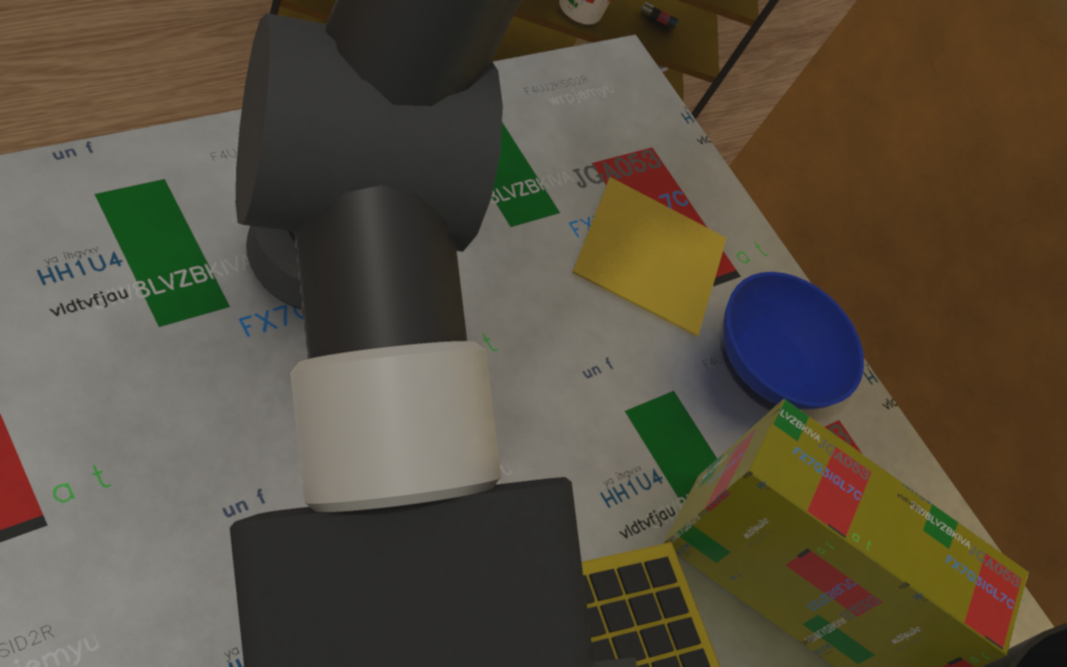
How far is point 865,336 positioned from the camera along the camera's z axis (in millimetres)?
1287

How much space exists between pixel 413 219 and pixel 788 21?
2492 mm

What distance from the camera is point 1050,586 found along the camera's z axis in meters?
1.18

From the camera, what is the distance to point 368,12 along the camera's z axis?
34.6cm

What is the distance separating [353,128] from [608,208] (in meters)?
0.53

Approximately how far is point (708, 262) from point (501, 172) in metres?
0.17

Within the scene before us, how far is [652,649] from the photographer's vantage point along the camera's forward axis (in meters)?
0.67

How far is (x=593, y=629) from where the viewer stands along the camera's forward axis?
0.66m

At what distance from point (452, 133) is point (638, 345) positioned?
465 millimetres

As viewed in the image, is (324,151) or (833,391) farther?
(833,391)

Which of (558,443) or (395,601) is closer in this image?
(395,601)

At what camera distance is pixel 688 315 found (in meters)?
0.83

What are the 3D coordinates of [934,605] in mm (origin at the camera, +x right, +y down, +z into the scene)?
(219, 149, 645)

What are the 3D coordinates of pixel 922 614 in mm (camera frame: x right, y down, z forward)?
(216, 156, 654)

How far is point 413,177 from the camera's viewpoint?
35.7cm

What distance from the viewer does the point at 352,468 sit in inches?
13.59

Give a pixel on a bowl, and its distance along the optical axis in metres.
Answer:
(792, 341), 0.855 metres
